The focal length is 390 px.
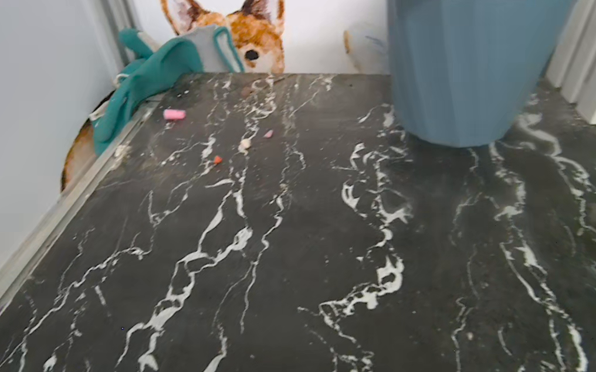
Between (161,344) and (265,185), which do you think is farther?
(265,185)

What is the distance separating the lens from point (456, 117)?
311mm

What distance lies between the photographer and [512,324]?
220 mm

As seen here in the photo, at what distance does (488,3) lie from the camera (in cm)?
24.7

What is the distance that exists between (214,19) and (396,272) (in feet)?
1.185

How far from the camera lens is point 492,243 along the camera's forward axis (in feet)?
0.861

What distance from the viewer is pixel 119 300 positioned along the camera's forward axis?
0.253 meters

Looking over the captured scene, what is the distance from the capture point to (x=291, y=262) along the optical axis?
0.265 metres

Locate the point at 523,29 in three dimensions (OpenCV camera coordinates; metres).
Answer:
(0.148, -0.095, 0.257)

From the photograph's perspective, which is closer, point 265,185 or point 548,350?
point 548,350

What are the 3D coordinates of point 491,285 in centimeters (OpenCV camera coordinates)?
(12.0, 5.8, 23.9)

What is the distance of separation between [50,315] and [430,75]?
302mm

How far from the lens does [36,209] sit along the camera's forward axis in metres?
0.381

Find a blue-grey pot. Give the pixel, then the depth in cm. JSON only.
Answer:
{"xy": [475, 45], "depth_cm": 26.7}

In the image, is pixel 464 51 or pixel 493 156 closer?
pixel 464 51

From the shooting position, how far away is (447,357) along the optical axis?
20.9 centimetres

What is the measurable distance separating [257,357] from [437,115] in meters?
0.221

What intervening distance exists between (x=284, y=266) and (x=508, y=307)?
13.9 centimetres
